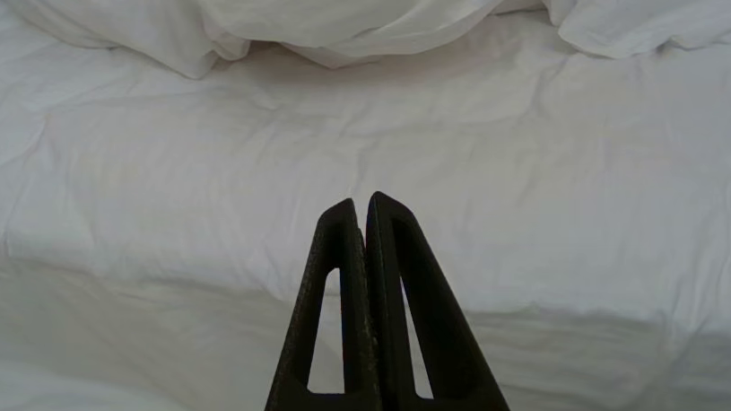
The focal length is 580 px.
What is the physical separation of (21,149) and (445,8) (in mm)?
380

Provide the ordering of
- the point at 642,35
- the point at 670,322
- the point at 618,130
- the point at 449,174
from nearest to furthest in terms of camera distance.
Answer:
the point at 670,322 → the point at 449,174 → the point at 618,130 → the point at 642,35

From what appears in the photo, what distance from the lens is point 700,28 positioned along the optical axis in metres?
0.644

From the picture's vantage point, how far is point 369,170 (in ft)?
1.618

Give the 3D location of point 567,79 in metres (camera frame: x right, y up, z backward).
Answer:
(0.191, 0.120, -0.594)

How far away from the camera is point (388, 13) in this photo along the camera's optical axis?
457mm

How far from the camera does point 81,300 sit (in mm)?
480

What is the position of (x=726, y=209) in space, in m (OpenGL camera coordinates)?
(0.274, -0.004, -0.476)

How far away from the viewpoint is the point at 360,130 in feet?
1.728

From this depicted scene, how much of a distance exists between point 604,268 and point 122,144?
0.402 metres

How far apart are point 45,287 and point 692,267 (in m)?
0.513

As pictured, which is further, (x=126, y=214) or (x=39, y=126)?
(x=39, y=126)

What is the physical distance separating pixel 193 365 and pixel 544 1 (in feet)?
1.668

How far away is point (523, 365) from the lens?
463mm

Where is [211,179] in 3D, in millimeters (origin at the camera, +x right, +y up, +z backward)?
(-128, 21, -477)

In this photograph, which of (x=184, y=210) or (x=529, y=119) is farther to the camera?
(x=529, y=119)

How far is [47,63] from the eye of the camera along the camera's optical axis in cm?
58.4

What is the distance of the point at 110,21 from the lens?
0.547 m

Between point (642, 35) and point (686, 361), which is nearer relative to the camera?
point (686, 361)

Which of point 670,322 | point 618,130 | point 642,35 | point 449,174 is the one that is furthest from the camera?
point 642,35

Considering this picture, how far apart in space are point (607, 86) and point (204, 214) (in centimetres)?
39.5

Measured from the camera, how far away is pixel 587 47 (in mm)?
623

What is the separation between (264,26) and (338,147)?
11.8 centimetres
